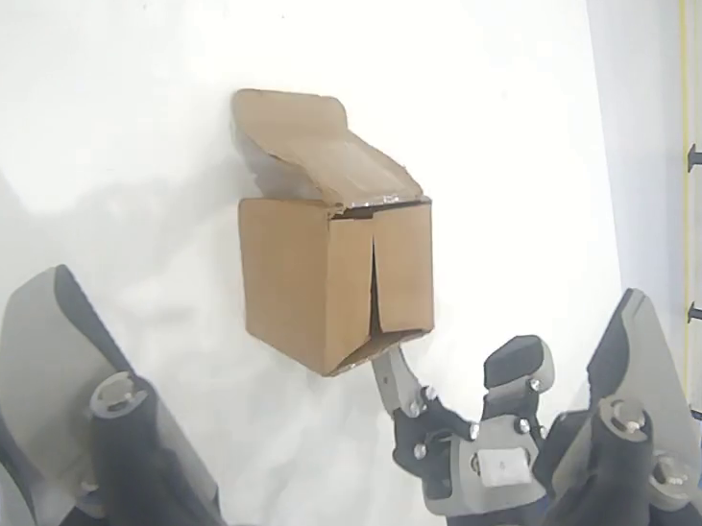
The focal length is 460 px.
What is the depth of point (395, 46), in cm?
32.0
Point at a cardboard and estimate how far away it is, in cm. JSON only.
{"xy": [336, 273], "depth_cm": 22.2}
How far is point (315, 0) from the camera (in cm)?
27.0
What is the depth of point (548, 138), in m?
0.490
